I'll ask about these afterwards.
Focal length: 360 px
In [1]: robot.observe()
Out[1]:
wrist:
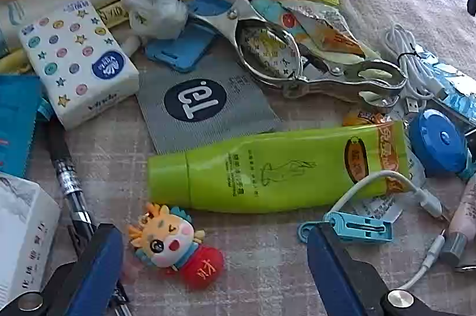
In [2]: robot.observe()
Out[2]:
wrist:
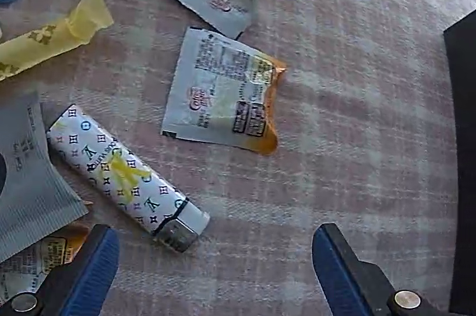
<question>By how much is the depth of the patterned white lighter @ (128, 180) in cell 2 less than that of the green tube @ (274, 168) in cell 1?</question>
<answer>36 millimetres.</answer>
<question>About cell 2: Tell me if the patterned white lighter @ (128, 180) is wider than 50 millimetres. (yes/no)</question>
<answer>No.</answer>
